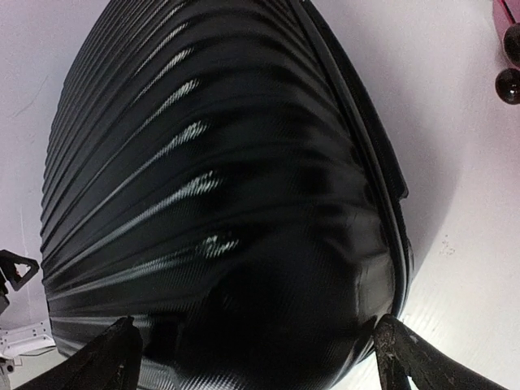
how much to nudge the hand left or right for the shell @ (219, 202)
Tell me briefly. 1.2 centimetres to the left.
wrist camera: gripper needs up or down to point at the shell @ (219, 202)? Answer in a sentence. Camera frame says up.
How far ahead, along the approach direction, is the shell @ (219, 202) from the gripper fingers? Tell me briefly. 1.9 centimetres forward.
